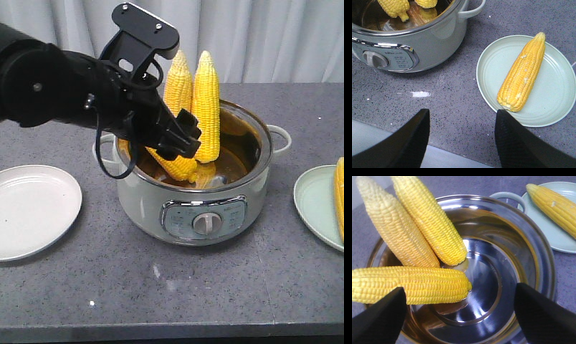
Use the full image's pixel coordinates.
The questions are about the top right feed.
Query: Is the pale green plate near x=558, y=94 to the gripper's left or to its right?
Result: right
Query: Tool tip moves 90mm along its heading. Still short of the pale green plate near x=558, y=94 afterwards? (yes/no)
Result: yes
